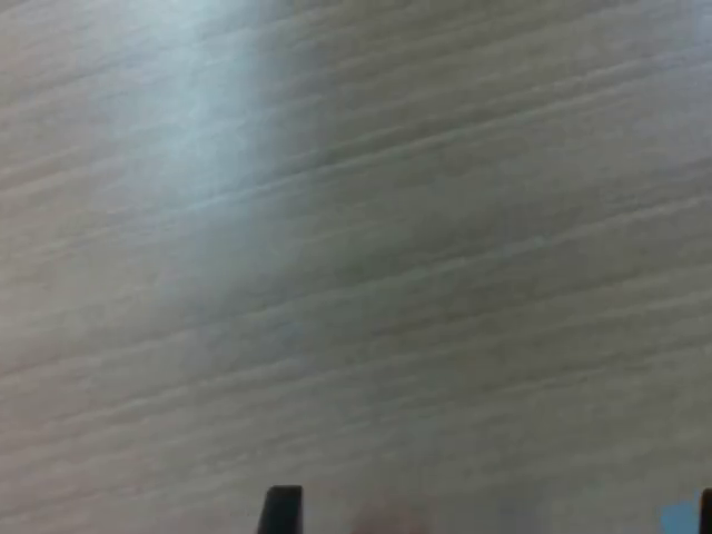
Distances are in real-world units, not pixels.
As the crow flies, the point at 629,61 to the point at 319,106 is 3.5 inches.
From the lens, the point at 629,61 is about 7.6 inches away.
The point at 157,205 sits 8.4 inches from the camera.
